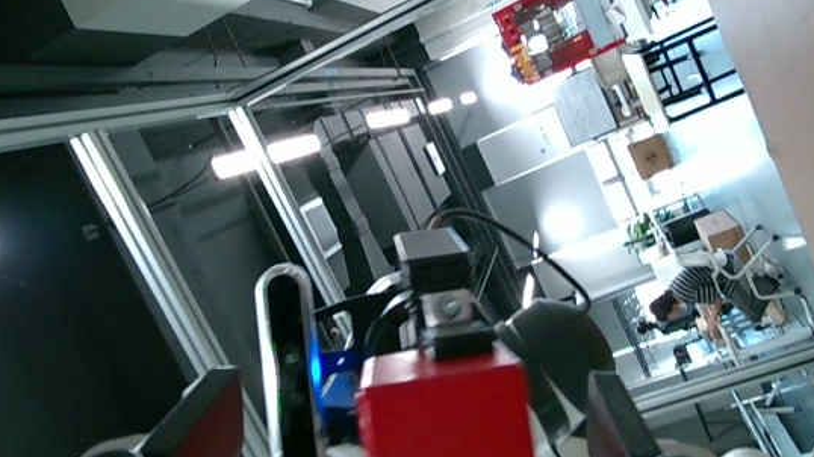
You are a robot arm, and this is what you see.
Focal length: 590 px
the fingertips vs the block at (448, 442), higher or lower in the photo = higher
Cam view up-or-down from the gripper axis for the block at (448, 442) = down
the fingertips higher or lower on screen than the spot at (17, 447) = higher
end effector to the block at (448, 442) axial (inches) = 1.0
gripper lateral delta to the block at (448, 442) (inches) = 0.3 to the right
